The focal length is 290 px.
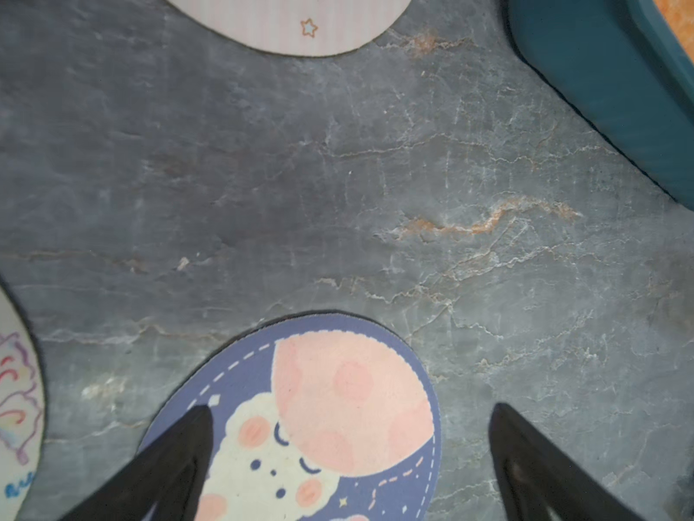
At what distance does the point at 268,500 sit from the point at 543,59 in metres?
0.30

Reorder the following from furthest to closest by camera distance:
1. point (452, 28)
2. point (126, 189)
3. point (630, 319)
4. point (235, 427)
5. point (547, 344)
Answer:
point (630, 319) → point (547, 344) → point (452, 28) → point (235, 427) → point (126, 189)

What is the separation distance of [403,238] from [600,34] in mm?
140

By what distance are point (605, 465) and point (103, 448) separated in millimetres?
412

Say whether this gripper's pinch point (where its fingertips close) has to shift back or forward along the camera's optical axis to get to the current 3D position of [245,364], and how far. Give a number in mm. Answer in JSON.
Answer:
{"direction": "forward", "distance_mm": 53}

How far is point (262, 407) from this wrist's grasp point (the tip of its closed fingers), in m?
0.08

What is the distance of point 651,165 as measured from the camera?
24.3cm

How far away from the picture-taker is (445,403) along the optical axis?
0.670ft

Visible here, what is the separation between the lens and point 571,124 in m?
0.23

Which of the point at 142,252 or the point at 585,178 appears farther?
the point at 585,178

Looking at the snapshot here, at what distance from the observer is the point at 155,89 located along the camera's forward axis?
0.12 m

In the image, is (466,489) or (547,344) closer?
(466,489)

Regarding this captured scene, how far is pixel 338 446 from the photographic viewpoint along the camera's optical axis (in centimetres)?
17.4

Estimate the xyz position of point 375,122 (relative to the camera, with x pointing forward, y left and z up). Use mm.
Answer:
(167, -16, 74)

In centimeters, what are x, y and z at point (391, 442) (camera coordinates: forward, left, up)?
(18.8, -2.8, -10.8)

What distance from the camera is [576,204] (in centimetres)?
24.1

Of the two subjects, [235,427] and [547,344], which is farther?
[547,344]

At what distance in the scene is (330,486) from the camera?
0.18m

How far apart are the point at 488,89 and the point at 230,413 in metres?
0.24

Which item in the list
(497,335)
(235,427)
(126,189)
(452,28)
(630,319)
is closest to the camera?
(126,189)

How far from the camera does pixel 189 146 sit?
0.432 ft

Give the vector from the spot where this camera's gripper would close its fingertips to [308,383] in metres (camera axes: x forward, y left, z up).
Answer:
(0.066, 0.019, -0.014)

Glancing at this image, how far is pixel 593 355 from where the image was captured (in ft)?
0.88

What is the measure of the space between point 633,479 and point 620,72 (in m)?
0.38

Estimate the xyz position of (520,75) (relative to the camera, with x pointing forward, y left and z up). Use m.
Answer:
(0.205, -0.121, 0.121)

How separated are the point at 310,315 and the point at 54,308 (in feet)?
0.36

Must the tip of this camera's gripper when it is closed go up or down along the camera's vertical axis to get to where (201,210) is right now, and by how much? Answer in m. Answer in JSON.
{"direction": "up", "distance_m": 0.071}
